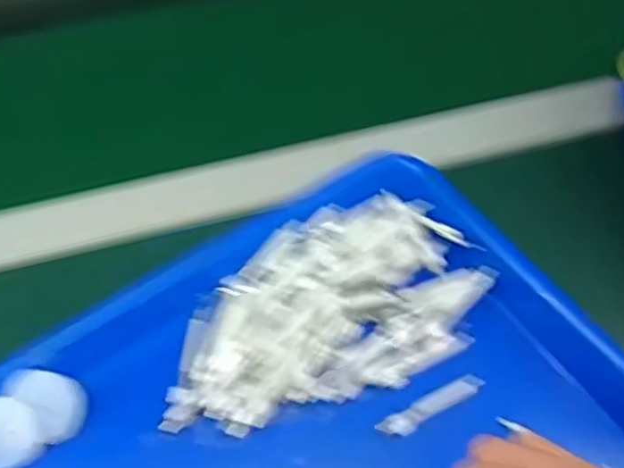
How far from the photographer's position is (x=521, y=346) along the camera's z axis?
0.347 meters

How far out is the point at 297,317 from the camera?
336 mm

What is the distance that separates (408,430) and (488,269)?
4.05 inches

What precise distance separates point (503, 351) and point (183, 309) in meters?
0.176

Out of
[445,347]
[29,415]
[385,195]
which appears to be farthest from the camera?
[385,195]

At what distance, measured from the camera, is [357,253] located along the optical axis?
1.162 feet

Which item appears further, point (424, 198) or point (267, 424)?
point (424, 198)

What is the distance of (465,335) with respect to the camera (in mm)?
348

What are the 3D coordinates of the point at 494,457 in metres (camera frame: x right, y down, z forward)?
(0.071, 0.087, 0.249)

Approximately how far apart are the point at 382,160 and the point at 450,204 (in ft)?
0.160

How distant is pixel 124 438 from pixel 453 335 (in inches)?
7.19

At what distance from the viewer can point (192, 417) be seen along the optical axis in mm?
314

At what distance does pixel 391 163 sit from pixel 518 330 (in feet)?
0.397

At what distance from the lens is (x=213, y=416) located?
316mm

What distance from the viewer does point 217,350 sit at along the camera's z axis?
326 mm

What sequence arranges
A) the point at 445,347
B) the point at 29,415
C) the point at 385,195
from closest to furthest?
the point at 29,415 → the point at 445,347 → the point at 385,195

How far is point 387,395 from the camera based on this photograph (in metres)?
0.329

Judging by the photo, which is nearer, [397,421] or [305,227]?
[397,421]

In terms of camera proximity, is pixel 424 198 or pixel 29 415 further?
pixel 424 198

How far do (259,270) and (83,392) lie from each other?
0.112m

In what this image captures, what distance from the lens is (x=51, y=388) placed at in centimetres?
30.7

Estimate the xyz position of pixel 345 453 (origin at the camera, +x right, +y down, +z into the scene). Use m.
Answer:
(0.017, 0.112, 0.320)

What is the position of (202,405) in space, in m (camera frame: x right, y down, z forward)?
(-0.056, 0.088, 0.317)
